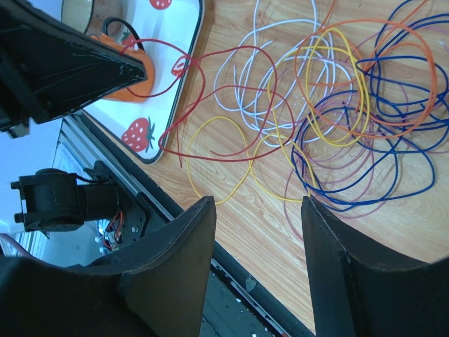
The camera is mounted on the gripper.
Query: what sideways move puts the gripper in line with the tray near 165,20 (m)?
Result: Left by 0.144 meters
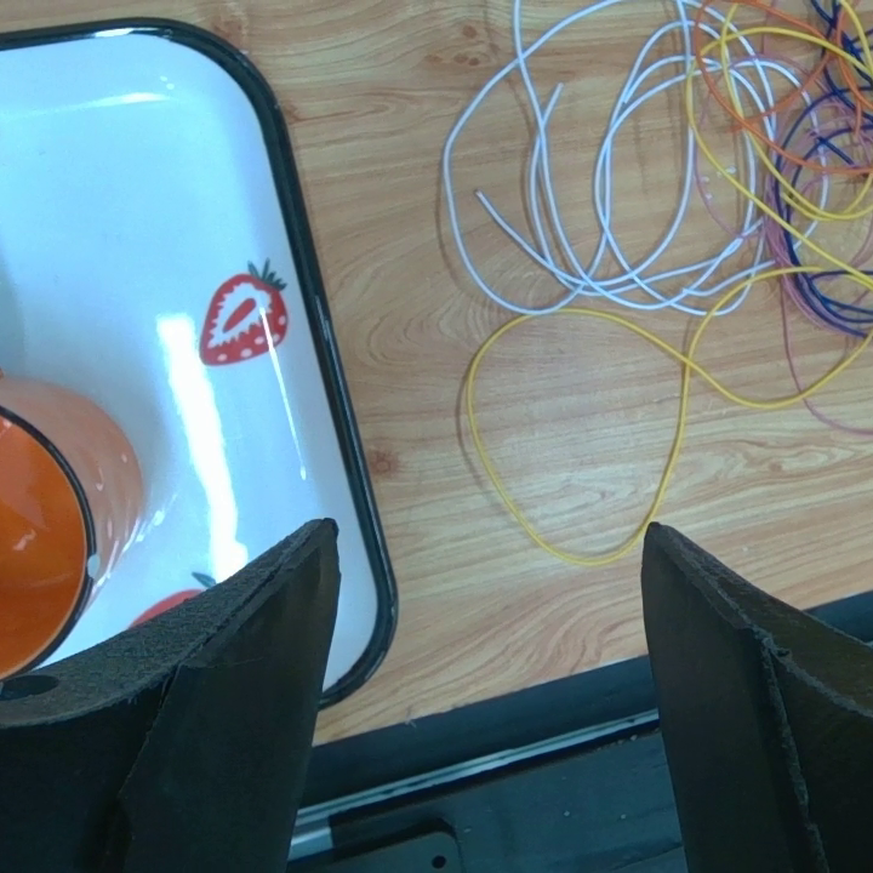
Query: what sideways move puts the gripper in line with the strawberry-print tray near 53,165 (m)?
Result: Left by 0.160 meters
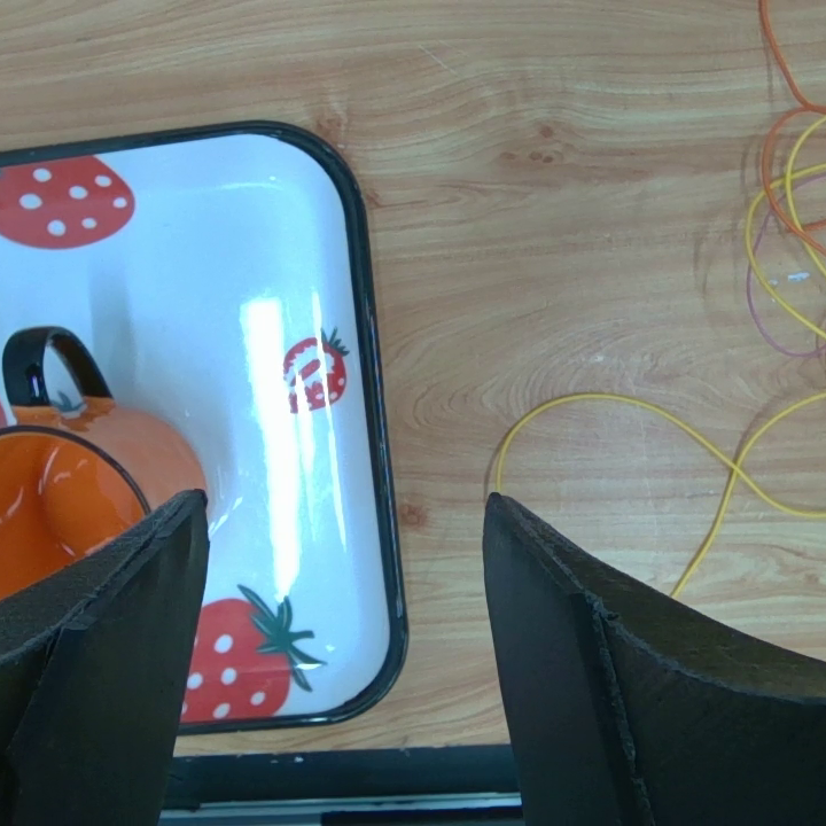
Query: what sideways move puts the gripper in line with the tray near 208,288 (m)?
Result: Left by 0.063 meters
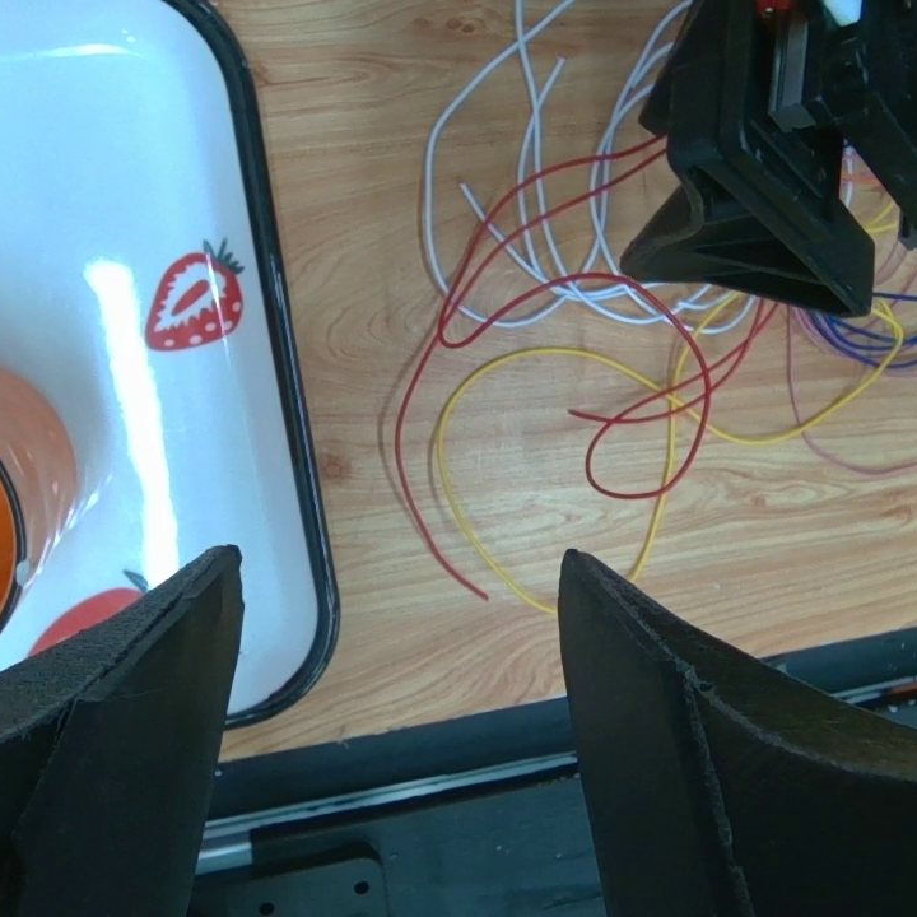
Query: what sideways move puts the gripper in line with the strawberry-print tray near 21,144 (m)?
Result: Left by 0.128 meters
